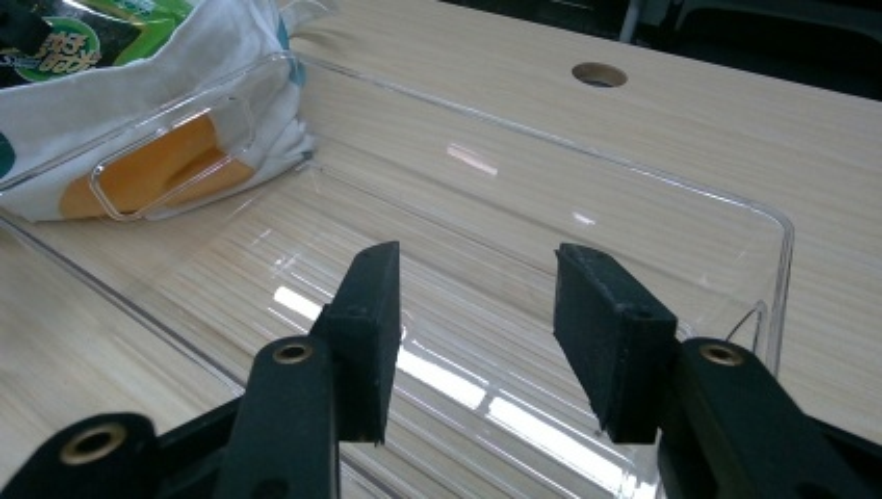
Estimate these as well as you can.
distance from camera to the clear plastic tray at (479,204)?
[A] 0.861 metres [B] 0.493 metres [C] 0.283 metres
[C]

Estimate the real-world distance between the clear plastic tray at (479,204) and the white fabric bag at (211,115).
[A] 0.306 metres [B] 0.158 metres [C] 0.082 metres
[B]

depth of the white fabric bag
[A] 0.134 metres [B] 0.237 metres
[B]

